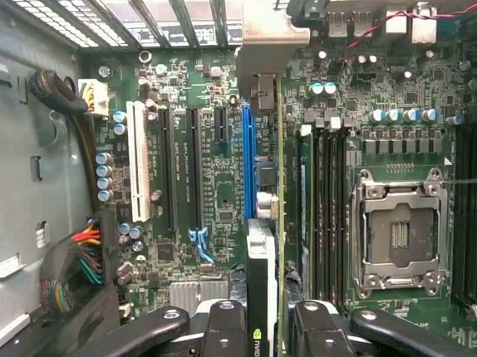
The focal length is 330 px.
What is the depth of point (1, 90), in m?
0.16
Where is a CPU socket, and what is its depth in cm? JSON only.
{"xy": [398, 217], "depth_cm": 25.2}
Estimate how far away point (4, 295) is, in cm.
15.7
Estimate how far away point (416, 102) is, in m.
0.25
